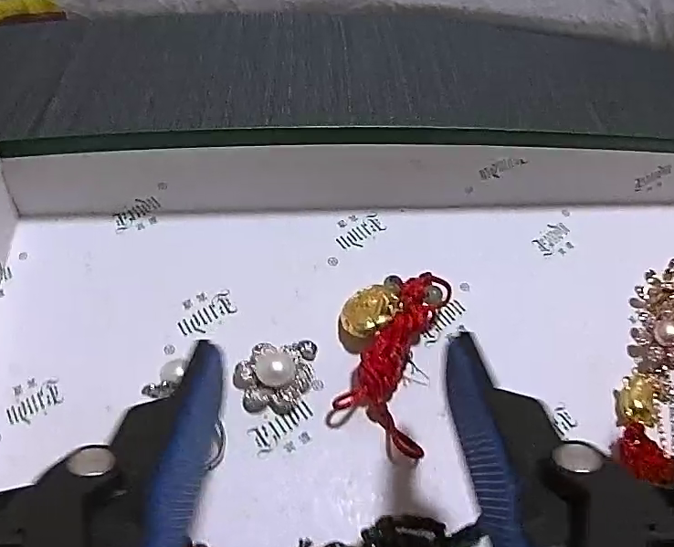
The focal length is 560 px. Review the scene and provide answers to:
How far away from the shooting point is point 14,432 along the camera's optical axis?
5.32 inches

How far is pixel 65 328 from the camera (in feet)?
0.515

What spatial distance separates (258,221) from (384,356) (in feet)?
0.218

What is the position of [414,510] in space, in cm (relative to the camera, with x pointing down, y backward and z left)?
(6.2, -13.6, -2.0)

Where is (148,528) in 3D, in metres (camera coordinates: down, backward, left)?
(0.037, -0.071, 0.026)

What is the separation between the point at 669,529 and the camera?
0.066m

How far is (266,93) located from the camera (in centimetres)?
26.4

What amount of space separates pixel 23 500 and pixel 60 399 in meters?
0.076

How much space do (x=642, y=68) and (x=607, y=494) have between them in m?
0.352

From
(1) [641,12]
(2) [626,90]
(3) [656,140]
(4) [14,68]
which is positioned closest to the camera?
(3) [656,140]

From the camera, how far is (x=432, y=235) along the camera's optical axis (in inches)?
7.54

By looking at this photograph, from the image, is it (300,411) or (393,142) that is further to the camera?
(393,142)

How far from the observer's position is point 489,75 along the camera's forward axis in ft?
0.966

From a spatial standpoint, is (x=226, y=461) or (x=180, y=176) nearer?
(x=226, y=461)

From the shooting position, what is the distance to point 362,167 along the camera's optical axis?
18.2 cm

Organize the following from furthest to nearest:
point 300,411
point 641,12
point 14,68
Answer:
point 641,12 > point 14,68 > point 300,411

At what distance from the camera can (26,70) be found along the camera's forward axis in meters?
0.264

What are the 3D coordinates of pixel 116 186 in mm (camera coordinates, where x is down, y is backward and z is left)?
(-28, -175, 73)

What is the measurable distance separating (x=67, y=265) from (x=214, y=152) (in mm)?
62

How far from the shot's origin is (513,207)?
20.2cm

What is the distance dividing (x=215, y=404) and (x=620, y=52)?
367 mm

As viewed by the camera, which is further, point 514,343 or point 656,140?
point 656,140

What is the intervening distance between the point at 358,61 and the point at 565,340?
193mm
